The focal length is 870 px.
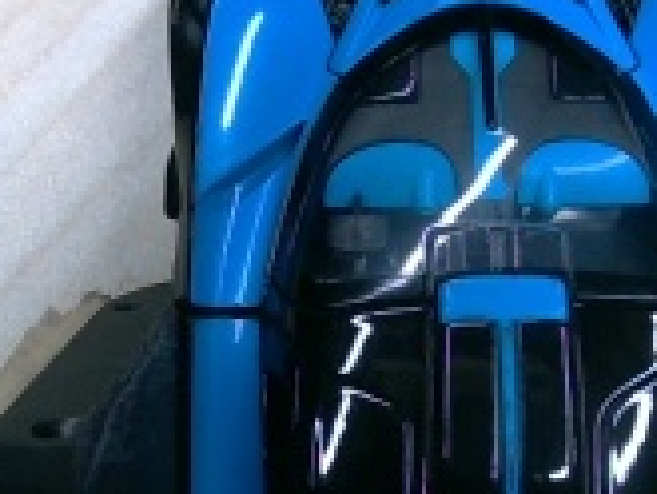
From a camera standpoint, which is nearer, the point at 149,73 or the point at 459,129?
the point at 459,129

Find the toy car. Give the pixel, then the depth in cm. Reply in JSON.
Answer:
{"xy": [495, 324], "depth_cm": 7.3}

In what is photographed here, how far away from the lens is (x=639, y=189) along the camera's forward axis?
0.253ft

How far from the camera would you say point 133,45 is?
0.117 m

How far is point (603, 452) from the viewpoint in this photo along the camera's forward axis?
0.235ft

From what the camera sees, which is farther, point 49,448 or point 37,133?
point 37,133

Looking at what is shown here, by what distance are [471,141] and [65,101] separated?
61mm

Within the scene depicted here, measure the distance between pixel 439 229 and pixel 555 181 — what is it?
11 mm

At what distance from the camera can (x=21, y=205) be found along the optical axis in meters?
0.115

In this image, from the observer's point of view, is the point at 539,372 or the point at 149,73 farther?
the point at 149,73

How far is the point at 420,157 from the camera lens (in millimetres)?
80

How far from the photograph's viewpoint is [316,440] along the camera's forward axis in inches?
2.95

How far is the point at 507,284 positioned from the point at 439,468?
1.7 cm

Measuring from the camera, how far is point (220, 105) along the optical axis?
3.25 inches

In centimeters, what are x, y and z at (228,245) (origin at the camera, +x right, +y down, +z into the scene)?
(-0.9, 0.0, 8.1)

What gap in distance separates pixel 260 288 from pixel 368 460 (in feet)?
0.060

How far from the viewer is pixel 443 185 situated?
79 millimetres

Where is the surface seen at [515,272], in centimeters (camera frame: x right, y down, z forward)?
(1.6, 0.2, 7.4)
